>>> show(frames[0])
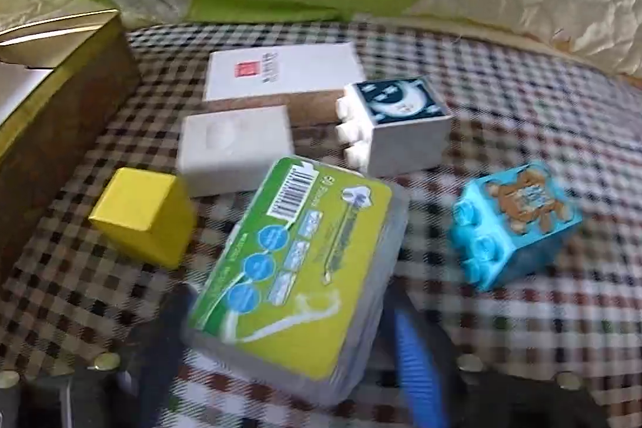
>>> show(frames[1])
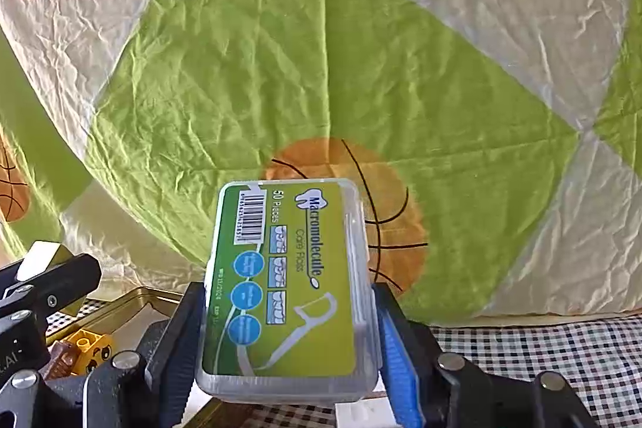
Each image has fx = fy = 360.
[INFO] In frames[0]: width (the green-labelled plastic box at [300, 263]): 53 mm.
